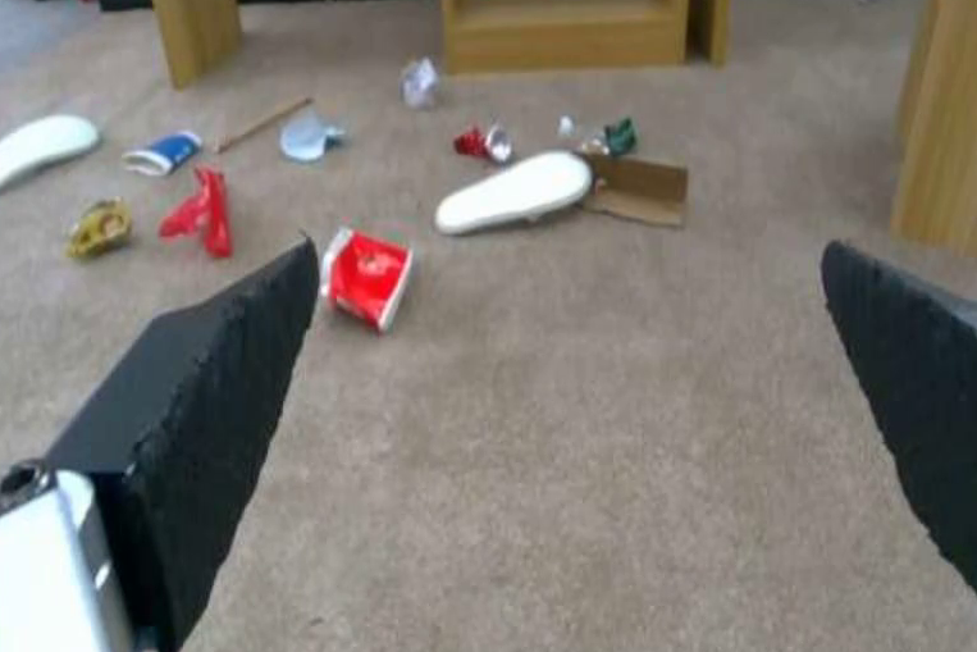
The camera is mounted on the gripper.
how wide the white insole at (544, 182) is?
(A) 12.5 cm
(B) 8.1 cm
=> (B)
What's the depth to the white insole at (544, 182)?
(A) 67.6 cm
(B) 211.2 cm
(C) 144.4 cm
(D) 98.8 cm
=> (D)
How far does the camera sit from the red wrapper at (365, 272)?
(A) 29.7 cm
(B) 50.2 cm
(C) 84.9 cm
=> (C)
